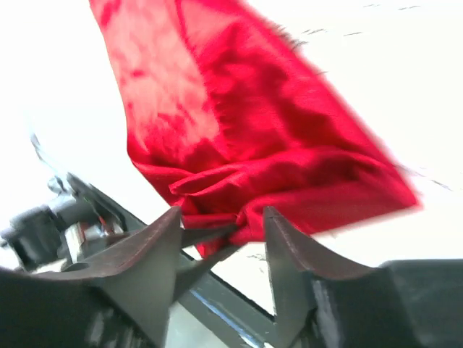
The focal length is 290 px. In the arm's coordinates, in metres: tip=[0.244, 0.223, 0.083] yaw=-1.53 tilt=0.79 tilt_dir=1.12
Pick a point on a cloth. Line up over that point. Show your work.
Cloth: at (239, 130)
Going straight down, the gripper lands at: (287, 168)
Offset right in the image ≈ -0.043 m
Offset up in the image ≈ 0.017 m
Image right, in the arm's axes = (cos(yaw), sin(yaw)) = (cos(-1.53), sin(-1.53)) = (0.041, -0.999)
Image up, in the arm's axes = (-sin(yaw), cos(yaw)) = (0.999, 0.041)
Move = offset right * image right + offset up * image up = -0.043 * (0.041, -0.999) + 0.017 * (0.999, 0.041) = (0.015, 0.044) m
New position = tip + move = (0.244, 0.223) + (0.015, 0.044) = (0.259, 0.267) m
Length of the move = sqrt(0.015^2 + 0.044^2) = 0.046 m
Lined up before the move (within 0.02 m)? 0.046 >= 0.02, so no
